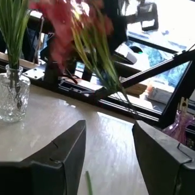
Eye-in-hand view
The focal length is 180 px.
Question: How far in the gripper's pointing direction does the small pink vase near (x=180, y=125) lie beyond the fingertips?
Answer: About 254 millimetres

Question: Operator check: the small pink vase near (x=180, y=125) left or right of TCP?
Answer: Right

